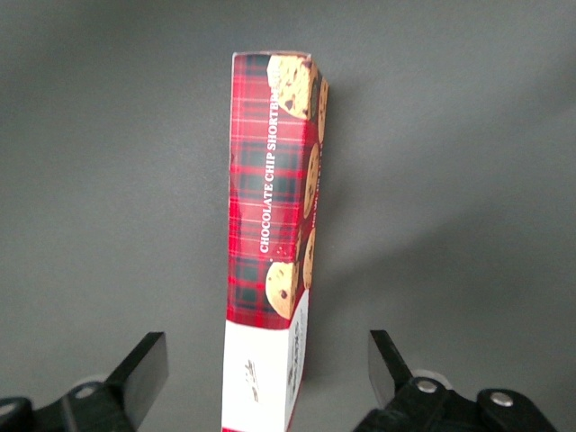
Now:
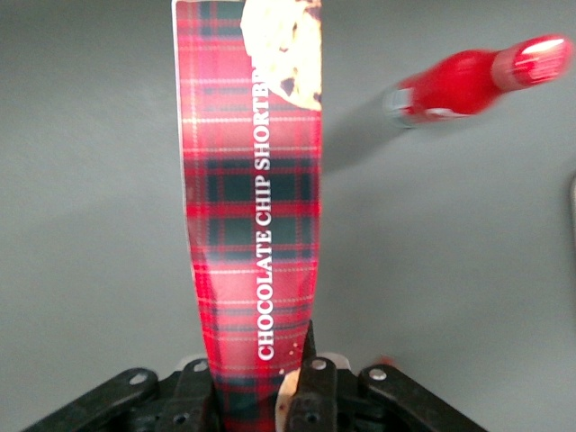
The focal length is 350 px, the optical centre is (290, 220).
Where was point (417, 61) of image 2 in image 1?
out of view
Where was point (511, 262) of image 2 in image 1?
out of view
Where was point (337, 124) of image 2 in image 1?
out of view
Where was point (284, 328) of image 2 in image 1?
moved
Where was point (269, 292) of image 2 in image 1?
moved
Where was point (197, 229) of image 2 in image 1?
moved
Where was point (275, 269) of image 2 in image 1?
moved
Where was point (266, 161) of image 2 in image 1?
moved
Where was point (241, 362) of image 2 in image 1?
moved
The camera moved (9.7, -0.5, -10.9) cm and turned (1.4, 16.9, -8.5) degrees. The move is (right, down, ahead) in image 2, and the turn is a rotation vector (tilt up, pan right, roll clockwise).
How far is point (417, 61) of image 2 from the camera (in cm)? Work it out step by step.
Match in image 1: out of view, so can't triangulate
Depth by eye ≈ 39.6 cm
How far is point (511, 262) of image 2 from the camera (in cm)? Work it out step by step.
Match in image 1: out of view, so can't triangulate
Depth by eye ≈ 44.6 cm
